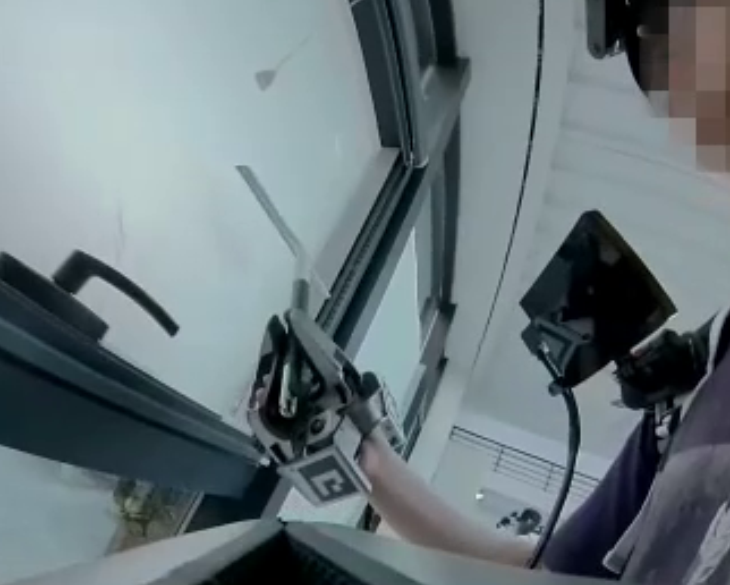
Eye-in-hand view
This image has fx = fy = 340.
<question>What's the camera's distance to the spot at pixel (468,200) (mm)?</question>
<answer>1832 mm.</answer>
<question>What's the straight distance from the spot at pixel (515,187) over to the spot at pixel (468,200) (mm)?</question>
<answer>245 mm.</answer>
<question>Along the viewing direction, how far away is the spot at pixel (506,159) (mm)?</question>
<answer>1596 mm.</answer>
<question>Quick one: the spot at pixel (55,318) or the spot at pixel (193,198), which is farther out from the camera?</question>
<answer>The spot at pixel (193,198).</answer>
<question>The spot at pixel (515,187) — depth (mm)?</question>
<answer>1708 mm.</answer>
